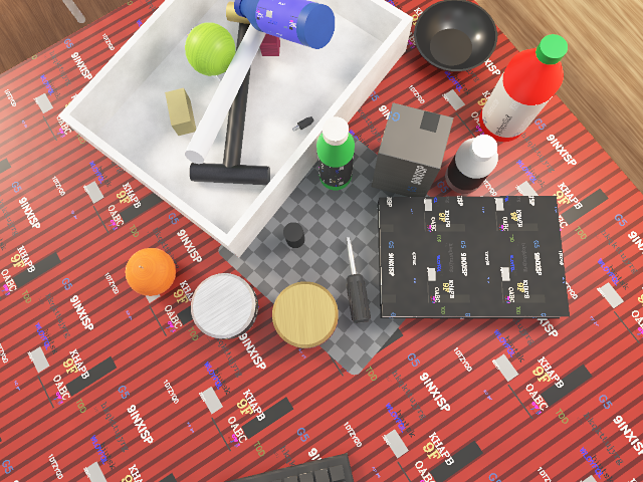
**How far away does the hammer near (x=233, y=144) sit from the point where this was shot?**
~71.1 centimetres

**What distance is pixel (x=155, y=78) from the camera at?**
~76.7 centimetres

**Depth to the bottle near (x=290, y=20), please.**
~62.2 centimetres

**Quick one: depth of the block near (x=180, y=111)?**
~71.6 centimetres

